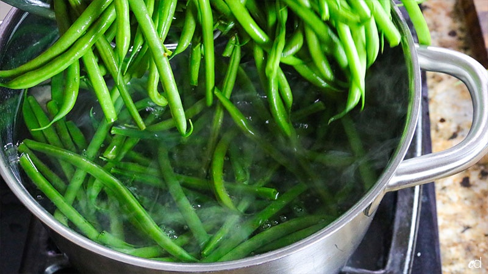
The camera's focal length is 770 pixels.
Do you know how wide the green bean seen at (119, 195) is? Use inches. 0.3in
